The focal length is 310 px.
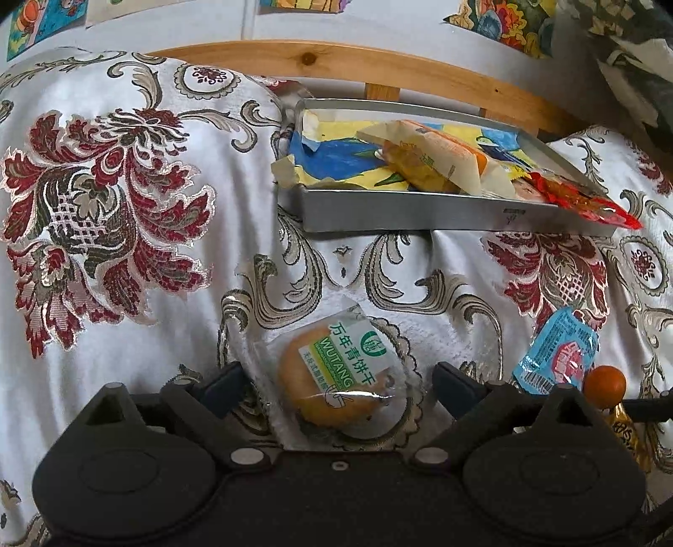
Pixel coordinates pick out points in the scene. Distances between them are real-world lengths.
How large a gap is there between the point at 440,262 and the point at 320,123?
25.5 cm

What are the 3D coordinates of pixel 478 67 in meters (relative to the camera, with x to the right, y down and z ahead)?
(0.232, -0.374, 0.392)

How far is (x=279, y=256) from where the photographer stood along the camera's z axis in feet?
0.684

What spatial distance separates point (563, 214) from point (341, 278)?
0.681 ft

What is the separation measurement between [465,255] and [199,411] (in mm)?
194

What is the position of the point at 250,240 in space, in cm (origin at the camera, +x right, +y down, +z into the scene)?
(-5.4, -3.0, 18.1)

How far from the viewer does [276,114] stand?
0.262m

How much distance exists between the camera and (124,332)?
12.0 cm

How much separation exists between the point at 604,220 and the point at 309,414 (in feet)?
0.856

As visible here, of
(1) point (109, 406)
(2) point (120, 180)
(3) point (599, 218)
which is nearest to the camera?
(1) point (109, 406)

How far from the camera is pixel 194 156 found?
0.582 ft

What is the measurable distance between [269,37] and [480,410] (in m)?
0.500

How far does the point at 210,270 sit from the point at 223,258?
10 mm

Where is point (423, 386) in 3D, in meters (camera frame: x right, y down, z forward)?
(0.042, 0.049, 0.150)

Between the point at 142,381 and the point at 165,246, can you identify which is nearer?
the point at 142,381

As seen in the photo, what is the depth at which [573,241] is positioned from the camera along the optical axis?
9.39 inches

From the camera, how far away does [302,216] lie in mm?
217

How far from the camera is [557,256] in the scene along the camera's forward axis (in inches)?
8.68

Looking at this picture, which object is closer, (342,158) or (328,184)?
(328,184)

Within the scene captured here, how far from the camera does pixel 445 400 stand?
0.124 m

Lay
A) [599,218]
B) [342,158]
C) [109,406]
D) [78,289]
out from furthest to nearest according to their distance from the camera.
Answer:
1. [342,158]
2. [599,218]
3. [78,289]
4. [109,406]

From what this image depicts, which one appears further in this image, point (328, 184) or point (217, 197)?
point (328, 184)

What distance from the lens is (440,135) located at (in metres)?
0.224
